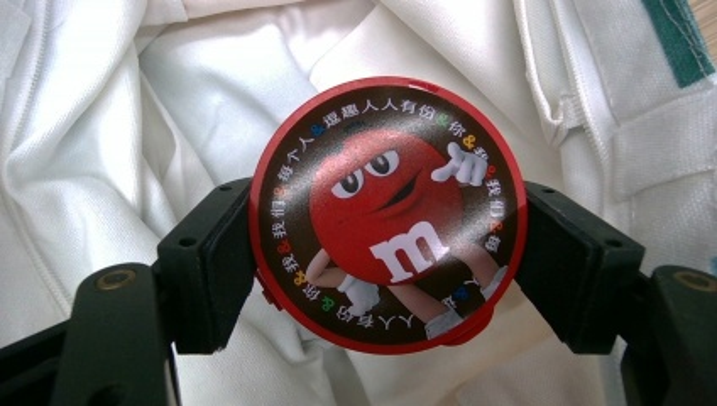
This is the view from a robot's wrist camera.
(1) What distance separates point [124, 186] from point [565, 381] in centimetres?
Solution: about 18 cm
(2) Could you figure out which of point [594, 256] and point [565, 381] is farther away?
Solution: point [565, 381]
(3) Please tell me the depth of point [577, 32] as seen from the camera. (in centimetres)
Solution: about 13 cm
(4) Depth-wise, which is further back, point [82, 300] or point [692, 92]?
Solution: point [692, 92]
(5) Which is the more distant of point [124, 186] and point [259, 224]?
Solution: point [124, 186]
